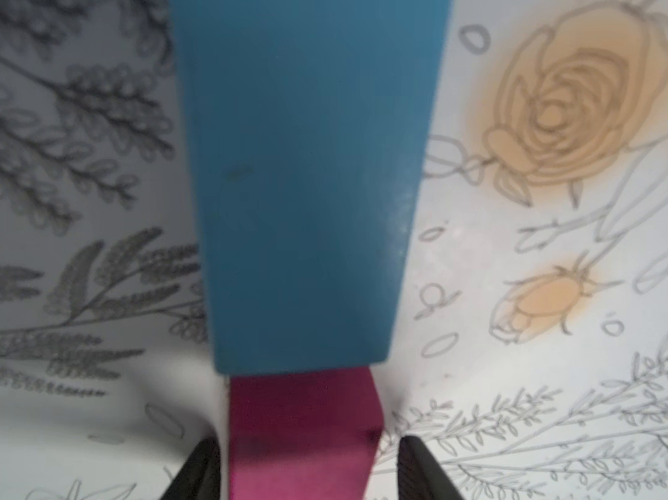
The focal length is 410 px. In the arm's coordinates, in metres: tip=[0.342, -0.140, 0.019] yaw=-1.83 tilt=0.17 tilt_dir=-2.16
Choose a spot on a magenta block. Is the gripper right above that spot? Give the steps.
Magenta block: pixel (299, 474)
Where the gripper would land: (304, 454)
Gap right in the image ~ -0.003 m
Gap up in the image ~ 0.016 m (as if seen from straight overhead; perspective puts the point's pixel below the landing spot)
Image right, in the arm's axes = (cos(yaw), sin(yaw)) = (cos(-1.83), sin(-1.83)) = (-0.256, -0.967)
Image up, in the arm's axes = (-sin(yaw), cos(yaw)) = (0.967, -0.256)
Move = gap right * image right + gap up * image up = -0.003 * (-0.256, -0.967) + 0.016 * (0.967, -0.256) = (0.016, -0.001) m
Target = tip + move = (0.342, -0.140) + (0.016, -0.001) = (0.358, -0.141) m
Length of the move = sqrt(0.016**2 + (-0.001)**2) = 0.016 m
Lined up (within 0.02 m)? 0.016 < 0.02, so yes
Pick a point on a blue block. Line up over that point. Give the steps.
Blue block: pixel (308, 126)
Where the gripper would land: (304, 454)
Gap right in the image ~ -0.001 m
Gap up in the image ~ 0.078 m
Image right, in the arm's axes = (cos(yaw), sin(yaw)) = (cos(-1.83), sin(-1.83)) = (-0.256, -0.967)
Image up, in the arm's axes = (-sin(yaw), cos(yaw)) = (0.967, -0.256)
Move = gap right * image right + gap up * image up = -0.001 * (-0.256, -0.967) + 0.078 * (0.967, -0.256) = (0.076, -0.019) m
Target = tip + move = (0.342, -0.140) + (0.076, -0.019) = (0.418, -0.159) m
Length of the move = sqrt(0.076**2 + (-0.019)**2) = 0.078 m
Lined up before moving (within 0.02 m)? 0.078 >= 0.02, so no
